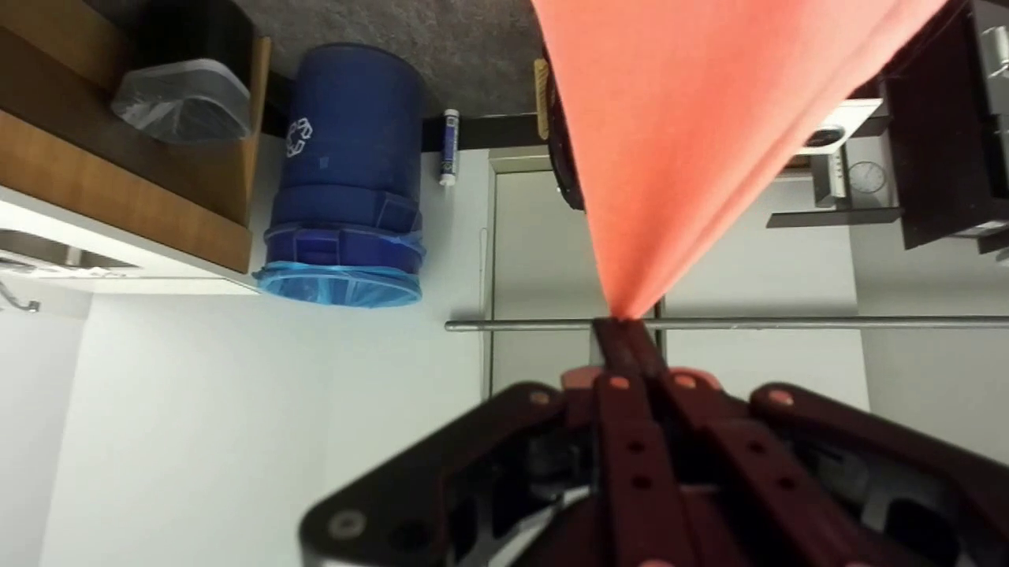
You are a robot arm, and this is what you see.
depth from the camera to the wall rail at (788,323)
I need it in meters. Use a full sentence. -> From the lens, the wall rail at (788,323) is about 2.187 meters away.
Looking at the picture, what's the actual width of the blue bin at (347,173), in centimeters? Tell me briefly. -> The width of the blue bin at (347,173) is 52.6 centimeters.
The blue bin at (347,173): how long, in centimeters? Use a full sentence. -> The estimated length of the blue bin at (347,173) is 103.1 centimeters.
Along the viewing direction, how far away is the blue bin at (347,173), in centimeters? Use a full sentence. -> The blue bin at (347,173) lies at roughly 214.7 centimeters from the camera.
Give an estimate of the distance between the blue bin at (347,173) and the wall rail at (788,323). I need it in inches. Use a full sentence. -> The straight-line distance between the blue bin at (347,173) and the wall rail at (788,323) is 68.9 inches.
